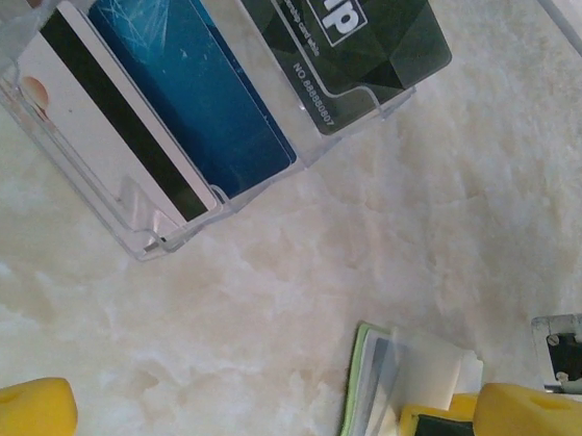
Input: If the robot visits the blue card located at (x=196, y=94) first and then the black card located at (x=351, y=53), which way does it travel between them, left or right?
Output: Right
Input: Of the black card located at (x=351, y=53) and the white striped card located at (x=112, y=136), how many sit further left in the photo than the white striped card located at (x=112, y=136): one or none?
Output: None
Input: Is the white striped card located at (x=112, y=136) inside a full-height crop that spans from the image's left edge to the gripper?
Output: Yes
